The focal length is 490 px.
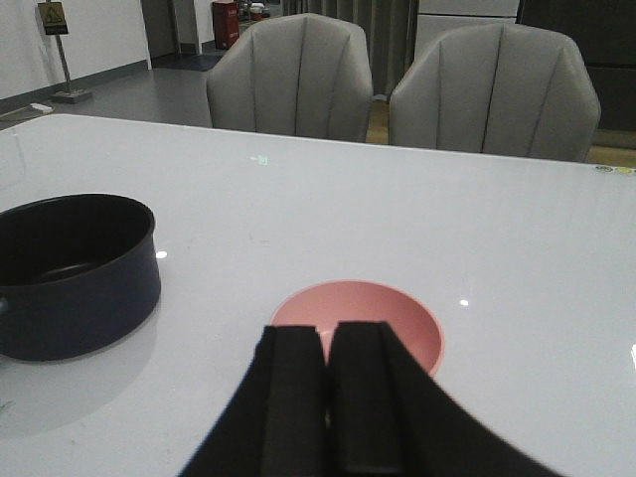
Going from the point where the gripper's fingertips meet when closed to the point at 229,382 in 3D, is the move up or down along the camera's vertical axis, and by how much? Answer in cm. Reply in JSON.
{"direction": "down", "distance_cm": 9.5}

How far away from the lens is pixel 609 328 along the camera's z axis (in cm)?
46.2

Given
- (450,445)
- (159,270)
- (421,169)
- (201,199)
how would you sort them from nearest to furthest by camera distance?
(450,445)
(159,270)
(201,199)
(421,169)

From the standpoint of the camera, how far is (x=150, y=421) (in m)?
0.369

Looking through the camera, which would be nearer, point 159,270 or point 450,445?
point 450,445

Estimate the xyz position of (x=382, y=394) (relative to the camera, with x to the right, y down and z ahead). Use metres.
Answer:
(0.012, 0.029, 0.085)

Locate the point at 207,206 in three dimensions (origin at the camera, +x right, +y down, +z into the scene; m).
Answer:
(-0.153, -0.030, 0.692)

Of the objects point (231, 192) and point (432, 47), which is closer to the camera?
point (231, 192)

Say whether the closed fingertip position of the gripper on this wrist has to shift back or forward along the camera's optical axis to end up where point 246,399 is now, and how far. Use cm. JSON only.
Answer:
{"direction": "back", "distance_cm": 3.3}

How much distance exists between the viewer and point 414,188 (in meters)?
0.747

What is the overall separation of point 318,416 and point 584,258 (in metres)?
0.580

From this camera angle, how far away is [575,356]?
430mm

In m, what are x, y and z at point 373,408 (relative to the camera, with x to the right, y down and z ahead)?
(0.010, 0.030, 0.081)

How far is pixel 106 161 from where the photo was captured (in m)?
0.848

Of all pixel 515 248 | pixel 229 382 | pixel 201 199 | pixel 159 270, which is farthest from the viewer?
pixel 201 199

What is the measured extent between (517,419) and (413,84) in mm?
977

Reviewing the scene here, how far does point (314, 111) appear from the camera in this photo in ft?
4.580

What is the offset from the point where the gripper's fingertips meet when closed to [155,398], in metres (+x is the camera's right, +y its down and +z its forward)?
(-0.129, 0.103, 0.271)

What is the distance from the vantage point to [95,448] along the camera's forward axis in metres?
0.349

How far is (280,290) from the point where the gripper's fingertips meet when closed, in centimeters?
39.9

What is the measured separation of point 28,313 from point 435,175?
1.968ft

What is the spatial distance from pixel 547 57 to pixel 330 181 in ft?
2.389

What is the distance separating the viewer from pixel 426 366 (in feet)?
1.187

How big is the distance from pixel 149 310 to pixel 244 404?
0.420 m

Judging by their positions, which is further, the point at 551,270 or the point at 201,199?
the point at 201,199

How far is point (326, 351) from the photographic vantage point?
0.396 meters

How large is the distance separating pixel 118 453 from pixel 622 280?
0.513 meters
